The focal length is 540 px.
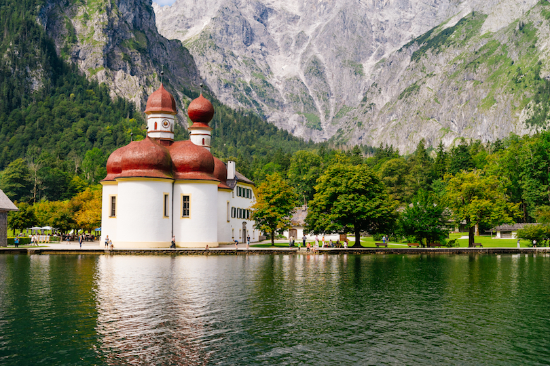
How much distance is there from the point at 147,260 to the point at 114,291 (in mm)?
23028

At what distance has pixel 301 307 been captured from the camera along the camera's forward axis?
85.7 ft

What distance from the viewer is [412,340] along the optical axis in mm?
19734

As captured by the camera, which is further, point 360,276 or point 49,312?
point 360,276

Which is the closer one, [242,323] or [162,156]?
[242,323]

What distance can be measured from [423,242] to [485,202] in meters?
11.3

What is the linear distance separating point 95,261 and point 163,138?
28.1 m

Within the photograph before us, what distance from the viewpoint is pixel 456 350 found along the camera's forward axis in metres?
18.5

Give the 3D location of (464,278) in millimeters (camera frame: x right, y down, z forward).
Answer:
(13617, 6870, 38875)

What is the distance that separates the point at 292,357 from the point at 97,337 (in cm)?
726

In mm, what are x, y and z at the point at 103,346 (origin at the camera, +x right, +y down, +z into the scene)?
(-5835, 5581, 18375)

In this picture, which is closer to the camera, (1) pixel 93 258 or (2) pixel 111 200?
(1) pixel 93 258

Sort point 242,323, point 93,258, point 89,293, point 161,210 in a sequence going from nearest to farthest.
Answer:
point 242,323
point 89,293
point 93,258
point 161,210

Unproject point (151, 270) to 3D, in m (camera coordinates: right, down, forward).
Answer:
(-9.56, 6.77, 41.88)

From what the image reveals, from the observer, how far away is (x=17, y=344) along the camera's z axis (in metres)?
18.5

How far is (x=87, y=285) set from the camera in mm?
32281

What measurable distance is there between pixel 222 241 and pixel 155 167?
16.0 meters

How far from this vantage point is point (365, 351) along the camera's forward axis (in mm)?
18203

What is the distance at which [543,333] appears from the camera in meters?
21.0

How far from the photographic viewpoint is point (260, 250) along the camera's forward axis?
64.2 meters

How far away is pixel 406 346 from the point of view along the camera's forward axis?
1889 centimetres

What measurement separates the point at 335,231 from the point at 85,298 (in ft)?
156

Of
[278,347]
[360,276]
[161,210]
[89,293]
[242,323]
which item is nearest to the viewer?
[278,347]
